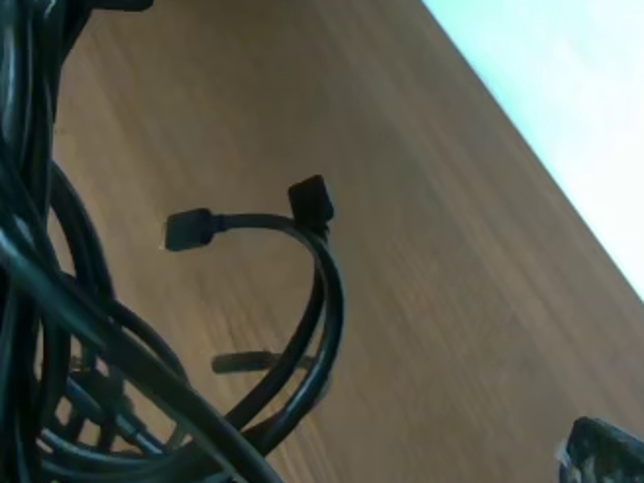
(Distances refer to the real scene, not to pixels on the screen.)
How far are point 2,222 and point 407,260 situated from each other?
53.0 cm

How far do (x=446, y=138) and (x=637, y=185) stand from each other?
19.2cm

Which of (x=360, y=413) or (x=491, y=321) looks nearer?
(x=360, y=413)

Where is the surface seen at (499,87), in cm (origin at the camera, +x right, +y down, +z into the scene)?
(20.6, -18.1, 76.1)

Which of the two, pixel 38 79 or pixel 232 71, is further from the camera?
pixel 232 71

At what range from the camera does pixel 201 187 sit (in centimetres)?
59.2

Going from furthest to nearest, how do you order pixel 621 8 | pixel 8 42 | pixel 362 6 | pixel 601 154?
pixel 362 6 > pixel 601 154 > pixel 621 8 > pixel 8 42

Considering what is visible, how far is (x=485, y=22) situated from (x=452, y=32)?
0.182 ft

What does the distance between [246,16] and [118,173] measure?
26.0 cm

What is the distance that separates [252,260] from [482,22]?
16.16 inches

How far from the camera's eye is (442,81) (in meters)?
0.76

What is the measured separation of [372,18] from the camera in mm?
773

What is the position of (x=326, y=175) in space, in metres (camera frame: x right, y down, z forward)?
(0.004, -0.066, 0.643)

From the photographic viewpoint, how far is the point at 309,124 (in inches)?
26.22

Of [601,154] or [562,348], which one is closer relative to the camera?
[562,348]

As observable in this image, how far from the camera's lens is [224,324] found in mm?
539

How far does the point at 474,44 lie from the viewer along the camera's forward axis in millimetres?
772

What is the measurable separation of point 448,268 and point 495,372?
0.345ft

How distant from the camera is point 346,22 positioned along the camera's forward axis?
756 mm

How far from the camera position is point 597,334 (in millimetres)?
656

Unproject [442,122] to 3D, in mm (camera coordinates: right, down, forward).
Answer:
(134, -134, 726)

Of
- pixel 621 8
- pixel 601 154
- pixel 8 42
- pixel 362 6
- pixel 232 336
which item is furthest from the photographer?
pixel 362 6

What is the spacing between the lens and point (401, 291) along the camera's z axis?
23.94 inches
